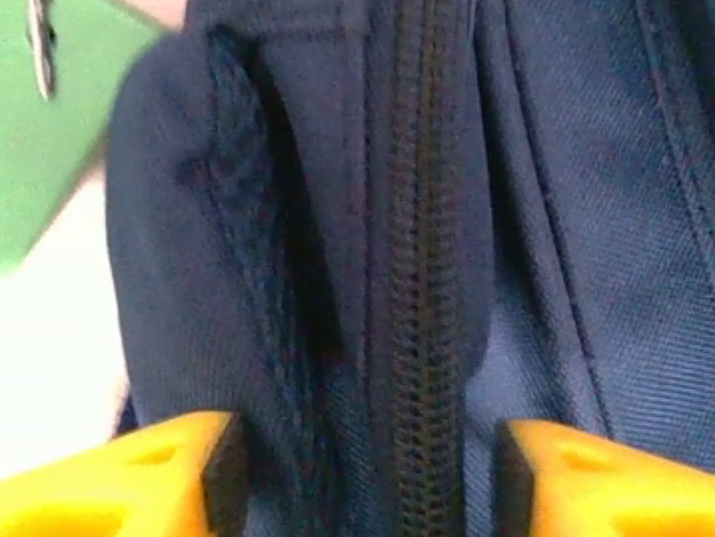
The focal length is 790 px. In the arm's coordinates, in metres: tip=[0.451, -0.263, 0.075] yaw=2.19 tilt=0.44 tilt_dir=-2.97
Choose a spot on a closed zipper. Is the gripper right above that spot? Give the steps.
Closed zipper: at (430, 282)
Going straight down, the gripper lands at: (371, 455)
Gap right in the image ~ 0.006 m
Gap up in the image ~ 0.022 m
Image right, in the arm's axes = (cos(yaw), sin(yaw)) = (cos(2.19), sin(2.19)) = (-0.580, 0.814)
Image up, in the arm's axes = (-sin(yaw), cos(yaw)) = (-0.814, -0.580)
Move = gap right * image right + gap up * image up = 0.006 * (-0.580, 0.814) + 0.022 * (-0.814, -0.580) = (-0.021, -0.008) m
Target = tip + move = (0.451, -0.263) + (-0.021, -0.008) = (0.430, -0.271) m
Length of the move = sqrt((-0.021)**2 + (-0.008)**2) = 0.022 m
Lined up (within 0.02 m)? 0.022 >= 0.02, so no
